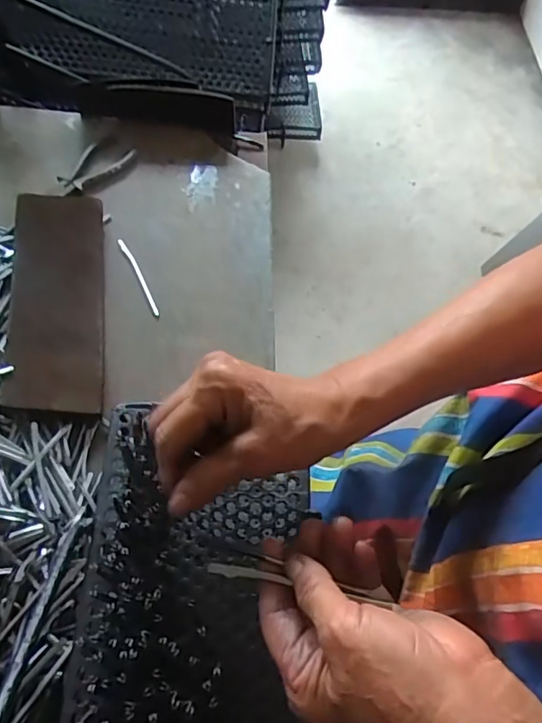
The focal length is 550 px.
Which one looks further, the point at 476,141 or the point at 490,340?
the point at 476,141

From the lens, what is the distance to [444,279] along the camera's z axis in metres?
1.295

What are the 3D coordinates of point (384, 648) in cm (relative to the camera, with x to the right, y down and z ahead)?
(5.1, 13.0, 24.4)

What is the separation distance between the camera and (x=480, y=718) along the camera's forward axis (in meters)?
0.226

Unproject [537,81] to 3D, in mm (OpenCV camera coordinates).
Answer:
(788, -825, 1669)

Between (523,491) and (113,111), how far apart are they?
630 millimetres

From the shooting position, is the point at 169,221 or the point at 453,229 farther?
the point at 453,229

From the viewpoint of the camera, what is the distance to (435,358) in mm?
326

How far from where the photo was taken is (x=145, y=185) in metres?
0.648

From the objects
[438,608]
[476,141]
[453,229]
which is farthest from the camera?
[476,141]

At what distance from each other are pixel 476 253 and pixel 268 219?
0.844 meters

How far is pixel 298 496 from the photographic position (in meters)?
0.380

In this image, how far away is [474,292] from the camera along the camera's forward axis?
34.6cm

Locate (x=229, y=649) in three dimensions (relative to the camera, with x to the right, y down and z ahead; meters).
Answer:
(-0.025, 0.175, 0.328)

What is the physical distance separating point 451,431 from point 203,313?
261 mm

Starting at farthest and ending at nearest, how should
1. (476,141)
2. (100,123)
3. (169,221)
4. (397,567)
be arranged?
(476,141), (100,123), (169,221), (397,567)

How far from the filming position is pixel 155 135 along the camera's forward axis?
707 millimetres

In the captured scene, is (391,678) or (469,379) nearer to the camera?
(391,678)

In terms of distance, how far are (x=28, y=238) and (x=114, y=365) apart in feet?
0.549

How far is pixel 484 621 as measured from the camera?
1.042 feet

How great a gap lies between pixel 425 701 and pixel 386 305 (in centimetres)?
110.2

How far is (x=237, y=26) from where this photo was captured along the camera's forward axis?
2.421 ft

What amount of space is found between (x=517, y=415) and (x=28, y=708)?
405 mm
